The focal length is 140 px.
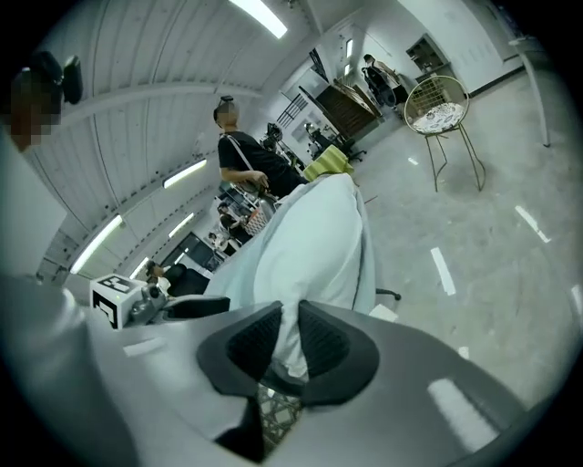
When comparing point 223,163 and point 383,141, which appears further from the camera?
point 383,141

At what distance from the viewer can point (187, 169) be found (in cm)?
233.1

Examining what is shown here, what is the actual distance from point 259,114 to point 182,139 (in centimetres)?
205.2

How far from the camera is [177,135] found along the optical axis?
1757 millimetres

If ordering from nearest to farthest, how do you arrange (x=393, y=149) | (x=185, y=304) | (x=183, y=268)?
(x=185, y=304) < (x=183, y=268) < (x=393, y=149)

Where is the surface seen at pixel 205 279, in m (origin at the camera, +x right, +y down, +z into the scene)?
(-0.974, 0.527, 1.389)

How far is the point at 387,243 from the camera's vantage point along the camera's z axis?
933mm

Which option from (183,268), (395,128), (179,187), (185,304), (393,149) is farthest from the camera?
(179,187)

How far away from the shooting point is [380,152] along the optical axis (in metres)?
2.10

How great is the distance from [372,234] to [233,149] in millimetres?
1368

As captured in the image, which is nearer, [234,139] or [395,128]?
[234,139]

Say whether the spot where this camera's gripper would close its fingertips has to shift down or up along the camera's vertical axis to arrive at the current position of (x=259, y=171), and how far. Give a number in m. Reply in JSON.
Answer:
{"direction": "up", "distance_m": 0.566}

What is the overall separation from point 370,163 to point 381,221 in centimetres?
163.7

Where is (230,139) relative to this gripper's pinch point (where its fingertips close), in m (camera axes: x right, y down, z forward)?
(-0.461, -0.797, 0.803)

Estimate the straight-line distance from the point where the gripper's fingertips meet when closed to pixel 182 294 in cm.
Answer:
143.8

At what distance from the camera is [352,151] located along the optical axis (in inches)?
109.63

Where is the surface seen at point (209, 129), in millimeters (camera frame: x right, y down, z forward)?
(-1813, -2358, 2397)

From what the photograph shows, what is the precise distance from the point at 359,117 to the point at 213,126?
483.9cm

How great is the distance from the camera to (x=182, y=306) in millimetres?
157

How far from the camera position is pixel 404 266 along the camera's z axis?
2.322 feet

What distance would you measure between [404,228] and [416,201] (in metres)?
0.31

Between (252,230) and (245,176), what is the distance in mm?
2182

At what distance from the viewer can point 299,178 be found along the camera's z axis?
1.15 m

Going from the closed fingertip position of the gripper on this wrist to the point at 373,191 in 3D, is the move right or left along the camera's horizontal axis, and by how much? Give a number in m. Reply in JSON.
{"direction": "right", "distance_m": 1.046}

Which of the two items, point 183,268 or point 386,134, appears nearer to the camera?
point 183,268

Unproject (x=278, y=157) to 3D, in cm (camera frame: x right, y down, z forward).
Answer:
(-10.4, -65.3, 108.8)

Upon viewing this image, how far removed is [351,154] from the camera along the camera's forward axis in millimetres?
2791
